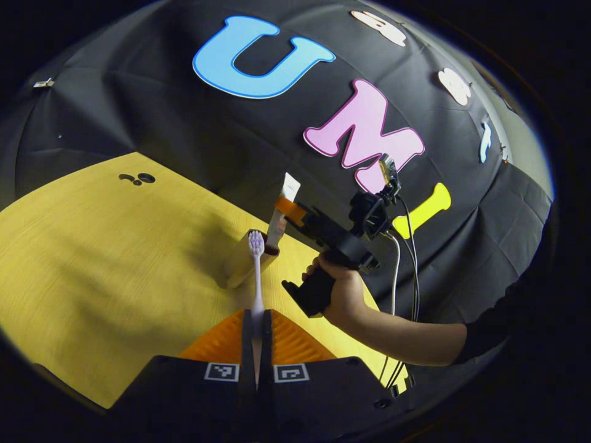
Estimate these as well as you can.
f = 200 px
[INFO] nearest to cam (the point at (x=393, y=114)|the point at (x=97, y=245)): The point at (x=97, y=245)
[INFO] camera depth of the point at (x=265, y=168): 55.4cm
[INFO] camera depth of the point at (x=144, y=333): 15.3cm
[INFO] the point at (x=170, y=335) camera distance: 17.9cm
[INFO] lens-to-point at (x=190, y=122) distance: 42.8cm
[INFO] range to the point at (x=290, y=126): 46.8cm
[INFO] 3D dist the point at (x=97, y=245) to the point at (x=144, y=333): 17.7cm
